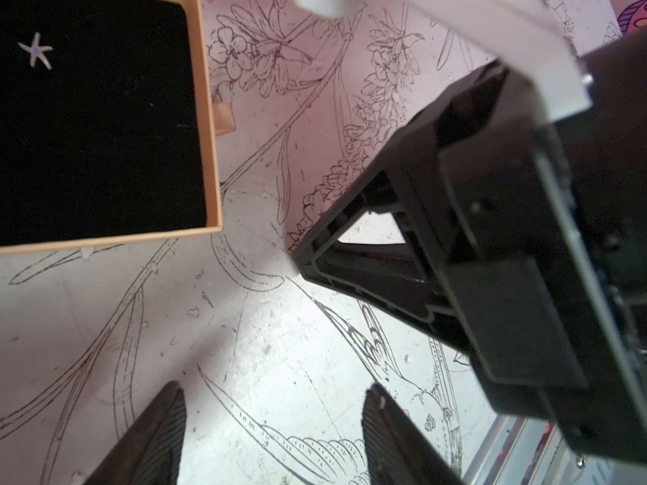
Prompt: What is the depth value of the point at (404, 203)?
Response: 9.6 cm

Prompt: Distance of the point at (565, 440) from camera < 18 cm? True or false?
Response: true

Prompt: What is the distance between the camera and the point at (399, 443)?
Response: 7.6 cm

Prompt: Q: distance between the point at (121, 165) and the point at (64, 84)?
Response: 2.9 cm

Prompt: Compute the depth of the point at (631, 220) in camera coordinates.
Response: 7.7 cm

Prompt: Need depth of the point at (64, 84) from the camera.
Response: 8.8 cm

